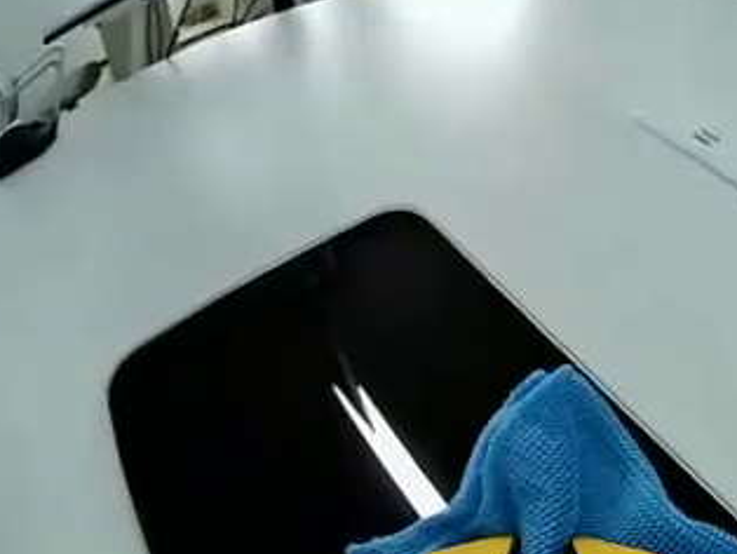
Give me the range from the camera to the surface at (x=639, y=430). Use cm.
The z-distance from the camera to the surface at (x=639, y=430) is 13.3 centimetres.
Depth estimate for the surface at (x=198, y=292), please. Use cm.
Seen from the camera, the surface at (x=198, y=292) lies at a depth of 22.5 centimetres.
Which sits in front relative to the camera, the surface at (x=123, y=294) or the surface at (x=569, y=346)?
Between the surface at (x=123, y=294) and the surface at (x=569, y=346), the one closer to the camera is the surface at (x=569, y=346).
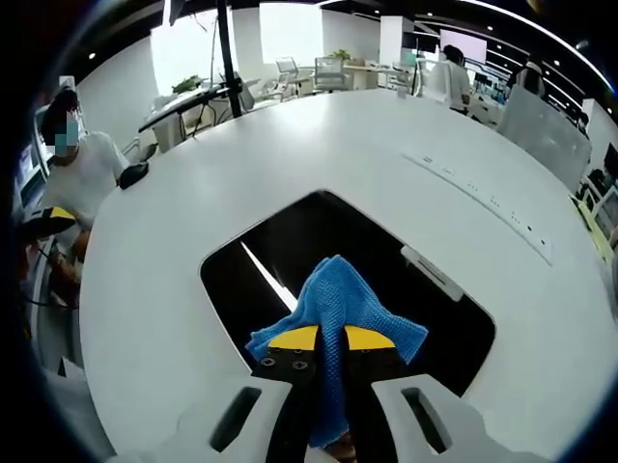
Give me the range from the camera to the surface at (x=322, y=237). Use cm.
The z-distance from the camera to the surface at (x=322, y=237) is 18.6 centimetres.
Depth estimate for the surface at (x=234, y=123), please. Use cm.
Seen from the camera, the surface at (x=234, y=123) lies at a depth of 46.1 centimetres.
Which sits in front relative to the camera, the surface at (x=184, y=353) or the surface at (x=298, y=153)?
Between the surface at (x=184, y=353) and the surface at (x=298, y=153), the one closer to the camera is the surface at (x=184, y=353).
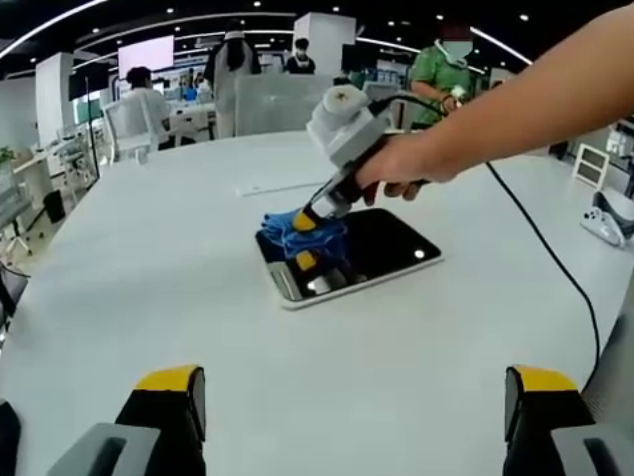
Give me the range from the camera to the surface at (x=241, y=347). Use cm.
The z-distance from the camera to the surface at (x=241, y=347) is 25.2 centimetres.
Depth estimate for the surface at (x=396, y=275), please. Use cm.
Seen from the camera, the surface at (x=396, y=275) lies at a depth of 34.6 centimetres.
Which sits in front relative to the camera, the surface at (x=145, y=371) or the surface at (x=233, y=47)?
Between the surface at (x=145, y=371) and the surface at (x=233, y=47), the one closer to the camera is the surface at (x=145, y=371).
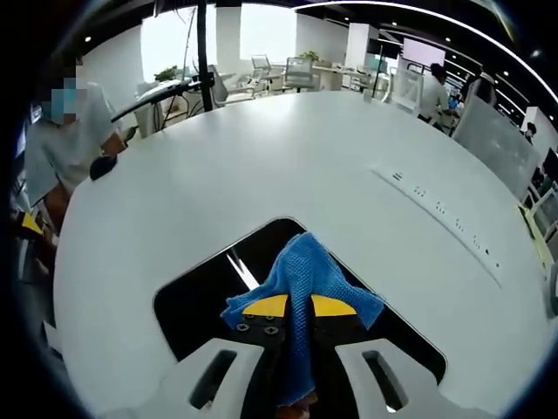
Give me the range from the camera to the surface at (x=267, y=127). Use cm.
The z-distance from the camera to the surface at (x=267, y=127) is 35.1 centimetres.
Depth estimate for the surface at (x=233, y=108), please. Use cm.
Seen from the camera, the surface at (x=233, y=108) lies at a depth of 46.5 centimetres.
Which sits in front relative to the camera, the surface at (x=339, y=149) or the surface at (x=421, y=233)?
Between the surface at (x=339, y=149) and the surface at (x=421, y=233), the one closer to the camera is the surface at (x=421, y=233).
